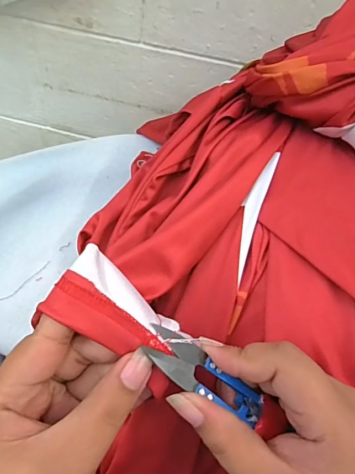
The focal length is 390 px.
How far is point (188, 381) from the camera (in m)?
0.193
